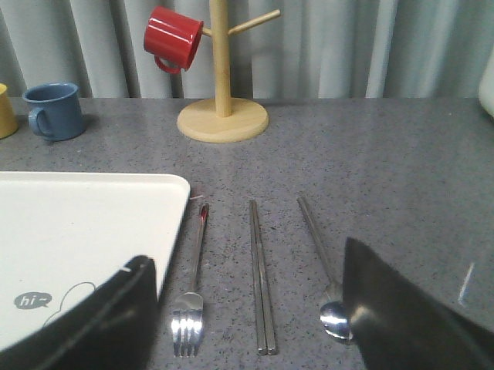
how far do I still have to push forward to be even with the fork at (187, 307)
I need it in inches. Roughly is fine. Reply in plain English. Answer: Ignoring sideways offset, the fork at (187, 307) is ahead of the fingertips along the gripper's pointing direction by 6in.
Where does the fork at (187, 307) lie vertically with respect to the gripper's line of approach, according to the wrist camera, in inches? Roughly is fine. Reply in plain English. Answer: In the end effector frame, the vertical misalignment between the approach axis and the fork at (187, 307) is 6in down.
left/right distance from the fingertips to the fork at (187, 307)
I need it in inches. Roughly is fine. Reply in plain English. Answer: Seen from the wrist camera, the fork at (187, 307) is offset from the fingertips by 2in to the left.
